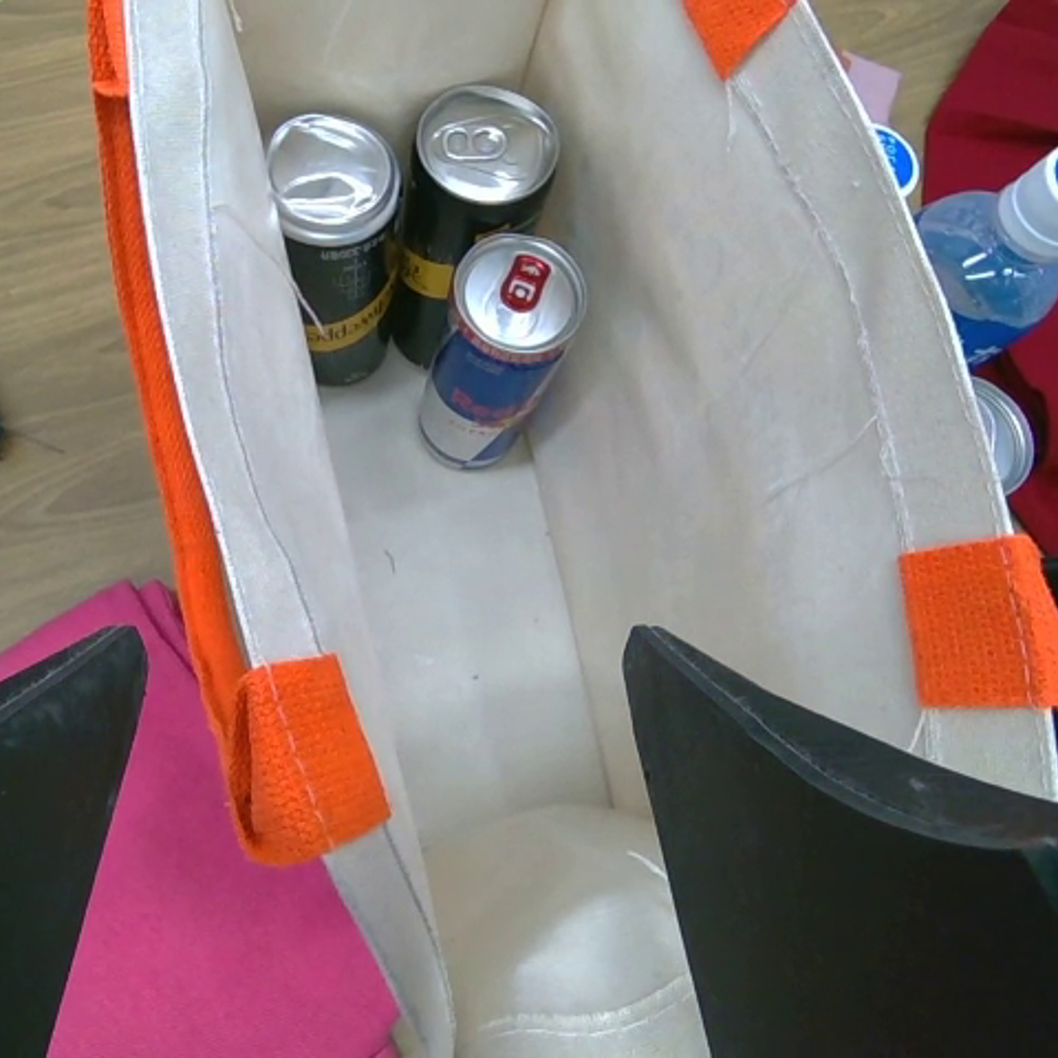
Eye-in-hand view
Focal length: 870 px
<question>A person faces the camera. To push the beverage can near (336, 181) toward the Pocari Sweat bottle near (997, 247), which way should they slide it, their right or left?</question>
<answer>left</answer>
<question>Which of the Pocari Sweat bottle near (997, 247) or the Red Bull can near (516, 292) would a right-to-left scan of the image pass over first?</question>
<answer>the Pocari Sweat bottle</answer>
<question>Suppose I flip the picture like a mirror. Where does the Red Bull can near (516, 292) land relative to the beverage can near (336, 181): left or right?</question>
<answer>left</answer>
